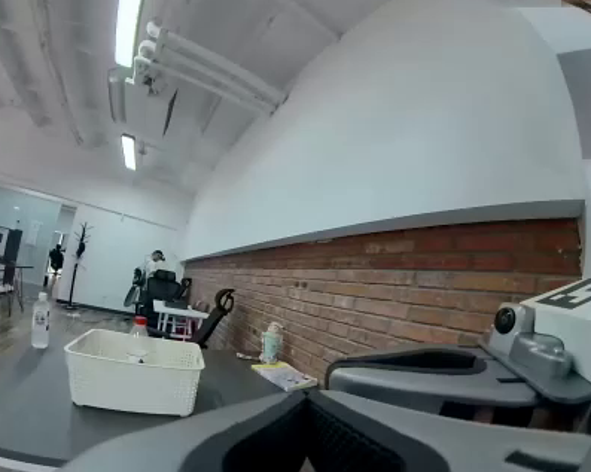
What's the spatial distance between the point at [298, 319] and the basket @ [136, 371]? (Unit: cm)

81.7 cm.

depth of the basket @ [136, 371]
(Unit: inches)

16.0 in.

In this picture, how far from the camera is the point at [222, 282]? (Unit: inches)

89.4 in.

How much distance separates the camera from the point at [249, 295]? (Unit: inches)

65.1 in.

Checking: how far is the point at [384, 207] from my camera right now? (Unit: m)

0.736 m.

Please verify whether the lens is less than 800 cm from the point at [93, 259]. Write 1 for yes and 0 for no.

1

